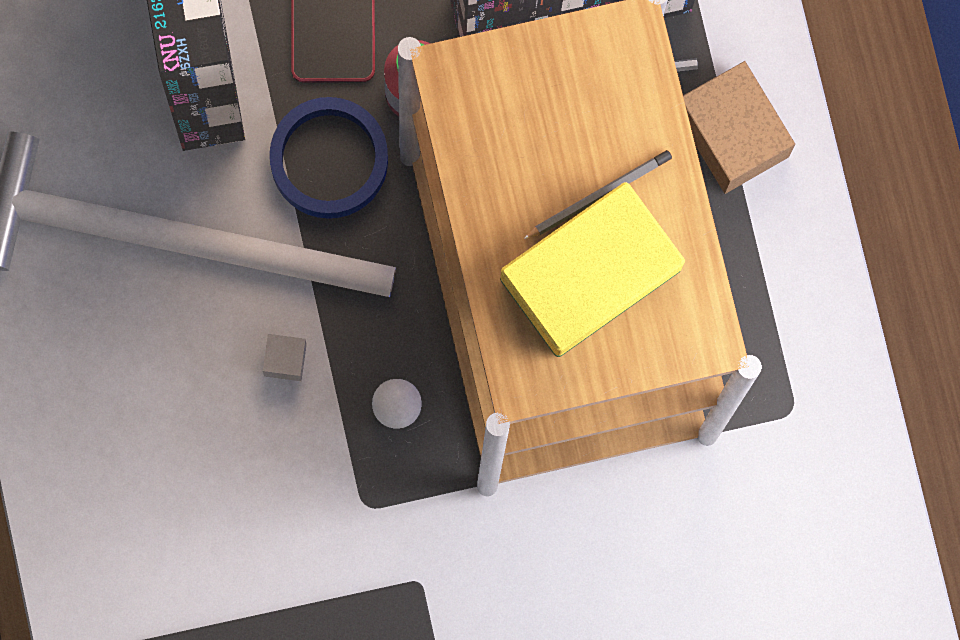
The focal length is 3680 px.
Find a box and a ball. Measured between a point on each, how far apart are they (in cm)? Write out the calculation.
Box: at (736, 127), depth ≈ 296.2 cm
Ball: at (396, 403), depth ≈ 293.7 cm
Difference across the image ≈ 35.2 cm
Depth difference = 296.2 - 293.7 = 2.5 cm
Total distance = √(difference across the image² + depth difference²) = √(35.2² + 2.5²) = 35.3 cm
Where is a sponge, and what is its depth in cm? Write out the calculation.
Position in the image: (591, 269)
Opposite edges: (526, 315), (657, 223)
Size in pixels = √((657 - 526)² + (315 - 223)²) = 160 px
Physical size ≈ 11.3 cm
Distance from the camera = focal length · physical size / size in pixels = 3680 · 11.3 / 160 = 259.9 cm
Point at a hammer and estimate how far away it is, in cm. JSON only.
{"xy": [165, 231], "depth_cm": 297.0}
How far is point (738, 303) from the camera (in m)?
2.995
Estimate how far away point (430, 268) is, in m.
2.995
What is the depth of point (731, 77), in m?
2.968
